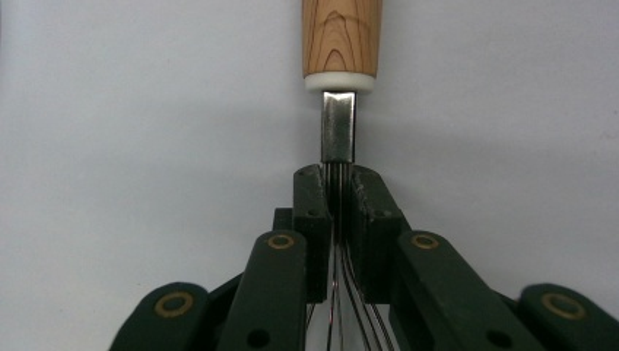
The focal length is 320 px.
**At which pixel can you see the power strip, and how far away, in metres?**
no power strip visible

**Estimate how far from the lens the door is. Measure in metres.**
can't see any door

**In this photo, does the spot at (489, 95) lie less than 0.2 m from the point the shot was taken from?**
yes

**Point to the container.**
not found

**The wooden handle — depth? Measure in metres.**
0.078

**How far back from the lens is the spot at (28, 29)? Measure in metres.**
0.119

